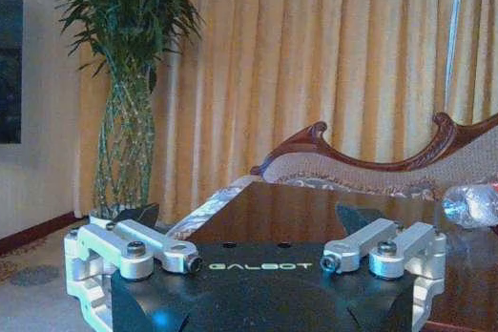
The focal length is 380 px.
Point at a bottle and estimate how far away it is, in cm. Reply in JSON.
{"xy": [486, 204], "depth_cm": 53.6}
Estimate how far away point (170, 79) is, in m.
2.654
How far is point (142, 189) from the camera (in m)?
2.124
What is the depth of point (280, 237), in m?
0.480
